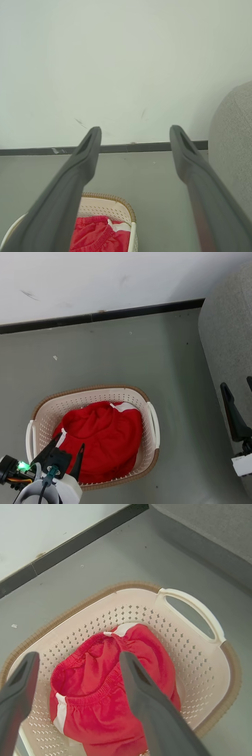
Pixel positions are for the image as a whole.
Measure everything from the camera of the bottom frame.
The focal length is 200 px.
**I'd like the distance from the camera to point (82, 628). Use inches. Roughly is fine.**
Maybe 14 in.

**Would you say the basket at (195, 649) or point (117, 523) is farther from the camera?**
Point (117, 523) is further.

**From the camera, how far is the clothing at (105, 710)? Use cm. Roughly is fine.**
About 30 cm.

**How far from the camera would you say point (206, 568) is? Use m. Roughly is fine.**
It's about 0.56 m away.

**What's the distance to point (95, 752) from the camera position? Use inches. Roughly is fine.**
11 in from the camera.

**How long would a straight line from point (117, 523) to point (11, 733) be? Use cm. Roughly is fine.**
Roughly 68 cm.

